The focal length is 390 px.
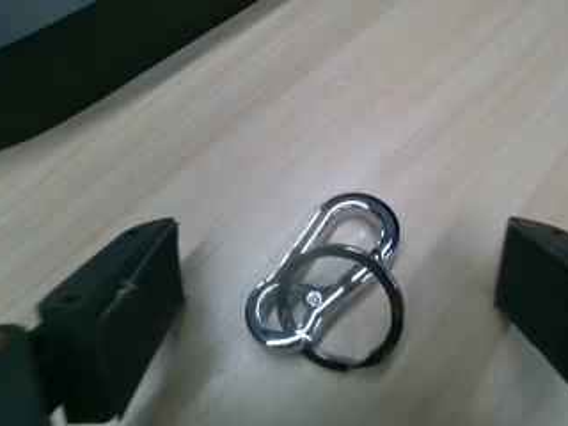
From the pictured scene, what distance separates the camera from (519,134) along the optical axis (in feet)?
0.404

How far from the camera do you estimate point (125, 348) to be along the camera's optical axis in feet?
0.221

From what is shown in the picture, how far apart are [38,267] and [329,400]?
0.084 m

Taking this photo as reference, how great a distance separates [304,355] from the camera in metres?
0.096

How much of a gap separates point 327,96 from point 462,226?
0.061 meters

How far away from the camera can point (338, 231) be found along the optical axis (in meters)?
0.110

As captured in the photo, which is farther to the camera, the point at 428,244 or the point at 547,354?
the point at 428,244

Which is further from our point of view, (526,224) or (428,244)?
(428,244)

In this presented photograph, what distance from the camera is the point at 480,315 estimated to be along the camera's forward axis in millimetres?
99

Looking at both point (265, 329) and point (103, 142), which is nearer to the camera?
point (265, 329)

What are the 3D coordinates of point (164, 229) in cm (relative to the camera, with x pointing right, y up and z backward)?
(-2.6, -0.4, -8.4)

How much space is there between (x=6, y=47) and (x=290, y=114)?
79mm

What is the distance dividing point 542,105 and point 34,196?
166mm

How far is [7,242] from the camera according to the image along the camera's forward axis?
4.34 inches

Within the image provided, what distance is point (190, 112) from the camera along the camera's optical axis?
0.129 m

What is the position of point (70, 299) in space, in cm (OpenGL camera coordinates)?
(-3.4, -1.4, -6.3)

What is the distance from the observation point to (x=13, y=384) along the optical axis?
5.1cm

